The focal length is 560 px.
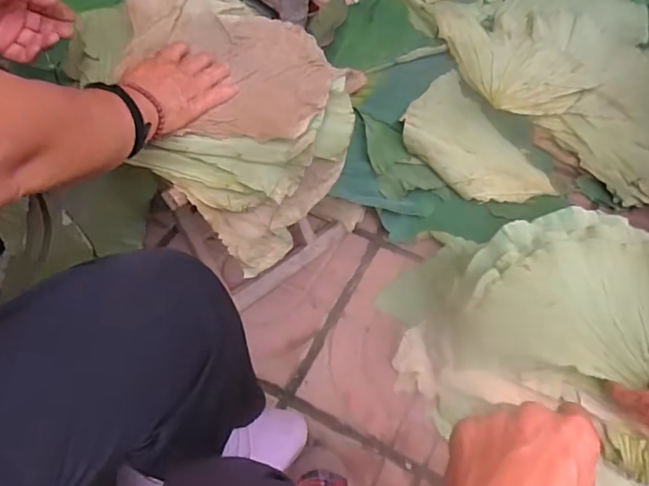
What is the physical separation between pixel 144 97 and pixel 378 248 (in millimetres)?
512

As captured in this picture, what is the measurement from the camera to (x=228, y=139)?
606 mm

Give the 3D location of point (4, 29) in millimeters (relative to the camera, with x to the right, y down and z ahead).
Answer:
(-331, -220, 570)

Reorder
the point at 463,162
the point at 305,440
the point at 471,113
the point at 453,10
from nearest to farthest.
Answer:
the point at 305,440 < the point at 463,162 < the point at 471,113 < the point at 453,10

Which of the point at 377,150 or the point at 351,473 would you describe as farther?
the point at 377,150

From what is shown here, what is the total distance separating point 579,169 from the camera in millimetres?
1020

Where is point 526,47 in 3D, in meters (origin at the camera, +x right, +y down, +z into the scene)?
(0.402, -0.388, 1.124)

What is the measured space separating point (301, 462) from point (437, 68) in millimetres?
774

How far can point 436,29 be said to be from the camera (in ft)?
3.674

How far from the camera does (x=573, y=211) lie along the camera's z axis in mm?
804

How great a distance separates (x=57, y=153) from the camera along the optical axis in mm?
376

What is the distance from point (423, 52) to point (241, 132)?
0.634 m

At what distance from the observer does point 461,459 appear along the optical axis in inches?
12.36

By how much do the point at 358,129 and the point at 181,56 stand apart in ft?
1.470

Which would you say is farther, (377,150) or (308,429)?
(377,150)

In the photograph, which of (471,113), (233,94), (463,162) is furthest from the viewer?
(471,113)

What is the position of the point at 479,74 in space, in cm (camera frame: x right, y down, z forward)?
(29.0, -31.5, 105.8)

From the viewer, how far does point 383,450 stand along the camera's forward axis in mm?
764

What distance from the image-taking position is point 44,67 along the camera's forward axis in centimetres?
91.1

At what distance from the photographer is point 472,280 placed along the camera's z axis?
2.517 ft

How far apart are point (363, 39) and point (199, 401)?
91.9 cm

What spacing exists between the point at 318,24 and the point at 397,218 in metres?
0.481

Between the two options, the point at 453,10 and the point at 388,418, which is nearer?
the point at 388,418
